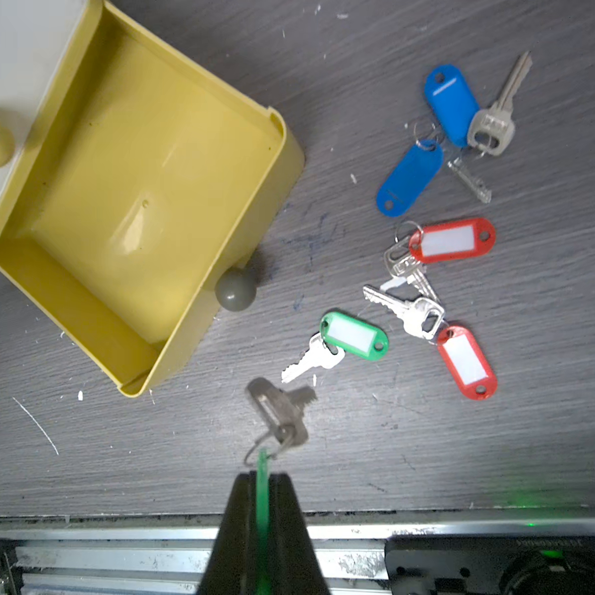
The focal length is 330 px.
The green tag at <344, 331> is offset from the silver key at <318, 358>, in the camera's directions, by 0.7 inches right, 0.8 inches up and 0.4 inches back.
From the camera's view, relative to the silver key, the blue tag at <421, 164> is on the right.
Considering only the image's vertical axis, the way the blue tag at <421, 164> lies from the green tag at <344, 331> is up.
